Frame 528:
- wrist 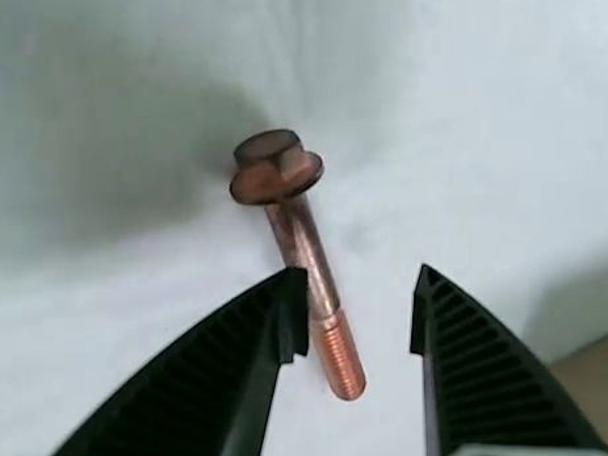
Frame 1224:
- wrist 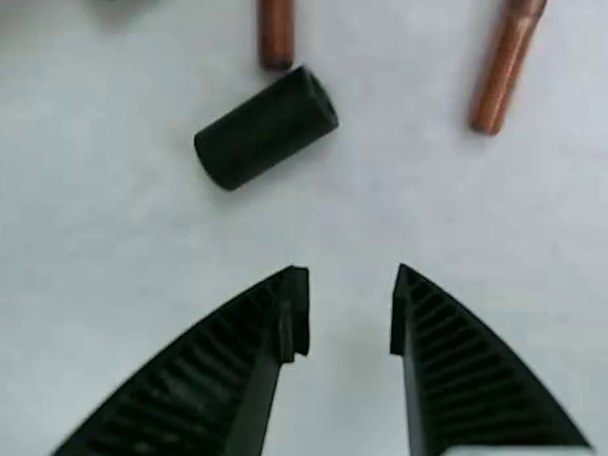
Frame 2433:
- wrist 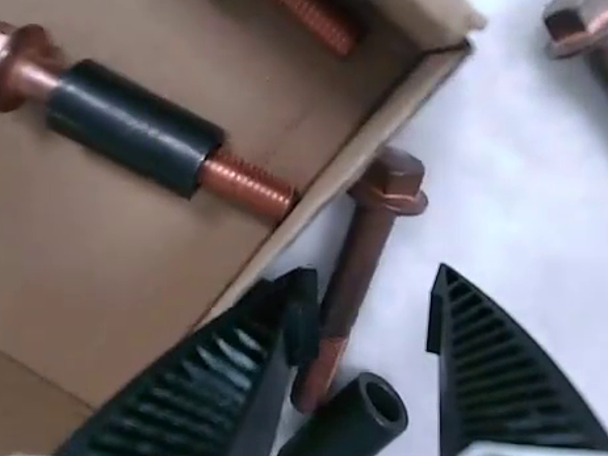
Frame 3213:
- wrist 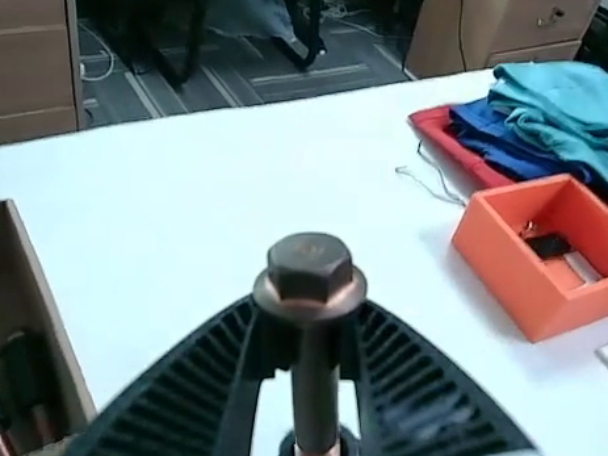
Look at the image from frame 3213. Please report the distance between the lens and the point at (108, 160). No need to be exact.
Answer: approximately 468 millimeters
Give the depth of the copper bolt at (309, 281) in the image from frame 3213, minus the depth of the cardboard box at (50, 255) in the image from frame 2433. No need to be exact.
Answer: -54 millimeters
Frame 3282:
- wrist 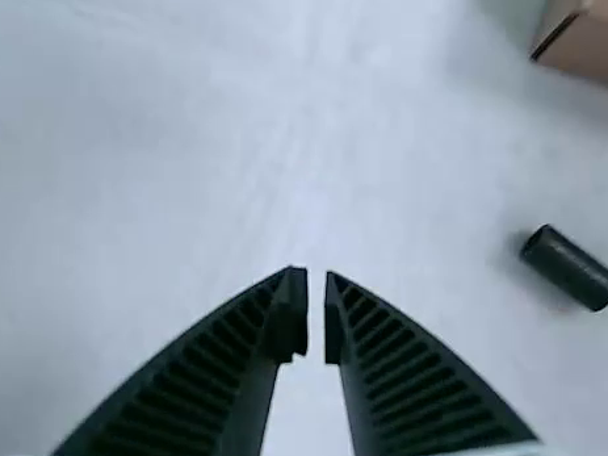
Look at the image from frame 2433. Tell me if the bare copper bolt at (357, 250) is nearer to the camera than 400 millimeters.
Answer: yes
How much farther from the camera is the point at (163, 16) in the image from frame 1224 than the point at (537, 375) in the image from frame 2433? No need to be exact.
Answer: 65 millimeters
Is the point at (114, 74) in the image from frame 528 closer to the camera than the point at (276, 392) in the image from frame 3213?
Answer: yes
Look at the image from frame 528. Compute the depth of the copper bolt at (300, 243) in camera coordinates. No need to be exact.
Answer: approximately 148 millimeters
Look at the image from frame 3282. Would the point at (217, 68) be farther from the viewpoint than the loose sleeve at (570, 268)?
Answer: yes
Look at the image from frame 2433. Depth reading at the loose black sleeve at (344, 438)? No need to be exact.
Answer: approximately 164 millimeters
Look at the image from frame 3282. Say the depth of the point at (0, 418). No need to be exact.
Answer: approximately 239 millimeters
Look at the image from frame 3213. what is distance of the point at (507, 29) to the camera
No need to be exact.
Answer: approximately 1955 millimeters
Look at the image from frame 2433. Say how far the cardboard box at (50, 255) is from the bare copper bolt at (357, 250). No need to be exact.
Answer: approximately 88 millimeters
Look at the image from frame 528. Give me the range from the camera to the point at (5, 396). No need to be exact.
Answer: approximately 123 millimeters
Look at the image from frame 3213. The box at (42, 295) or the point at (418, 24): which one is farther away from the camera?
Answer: the point at (418, 24)
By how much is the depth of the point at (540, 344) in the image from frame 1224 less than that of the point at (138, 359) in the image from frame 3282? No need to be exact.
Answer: 60 millimeters
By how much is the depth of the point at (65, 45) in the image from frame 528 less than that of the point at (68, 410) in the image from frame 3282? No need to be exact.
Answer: 121 millimeters
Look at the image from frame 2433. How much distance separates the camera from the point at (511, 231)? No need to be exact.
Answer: approximately 144 millimeters
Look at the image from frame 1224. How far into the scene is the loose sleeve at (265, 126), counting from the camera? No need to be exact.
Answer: approximately 148 millimeters
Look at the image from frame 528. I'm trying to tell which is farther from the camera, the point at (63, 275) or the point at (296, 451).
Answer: the point at (296, 451)
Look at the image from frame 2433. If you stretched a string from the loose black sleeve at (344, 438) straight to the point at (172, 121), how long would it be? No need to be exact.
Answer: approximately 95 millimeters
